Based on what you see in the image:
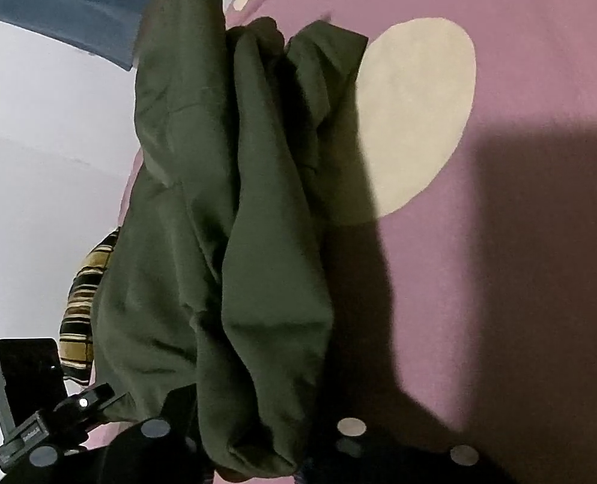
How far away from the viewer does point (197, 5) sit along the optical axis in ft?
0.460

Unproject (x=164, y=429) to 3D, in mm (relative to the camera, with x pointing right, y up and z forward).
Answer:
(-30, -43, 73)

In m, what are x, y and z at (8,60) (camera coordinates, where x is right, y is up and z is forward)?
(-0.798, 0.545, 0.718)

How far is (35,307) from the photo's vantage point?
1.059 m

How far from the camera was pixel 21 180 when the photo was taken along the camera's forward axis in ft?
3.648

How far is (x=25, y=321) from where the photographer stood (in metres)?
1.025

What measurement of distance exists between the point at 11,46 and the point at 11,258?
0.758 m

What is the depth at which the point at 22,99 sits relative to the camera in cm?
88.0

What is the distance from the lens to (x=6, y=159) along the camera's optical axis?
1083mm

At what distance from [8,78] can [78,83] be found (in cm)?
27.0

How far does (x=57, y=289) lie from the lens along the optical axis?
1.123 m

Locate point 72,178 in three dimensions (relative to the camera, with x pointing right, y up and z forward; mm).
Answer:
(-865, 263, 1234)

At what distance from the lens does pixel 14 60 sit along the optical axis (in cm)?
72.5

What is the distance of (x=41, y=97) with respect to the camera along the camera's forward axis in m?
0.879
